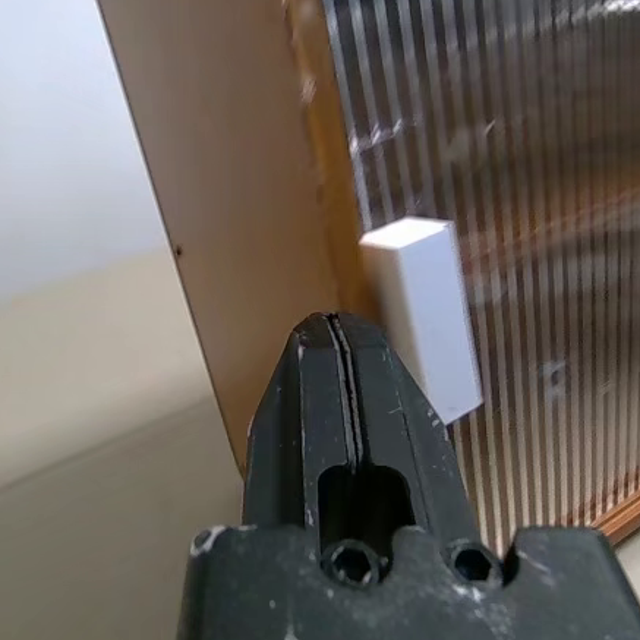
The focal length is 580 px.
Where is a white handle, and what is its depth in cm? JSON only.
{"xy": [423, 309], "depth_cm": 14.1}
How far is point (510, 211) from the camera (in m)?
0.170
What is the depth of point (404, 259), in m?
0.136
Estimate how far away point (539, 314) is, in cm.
18.9
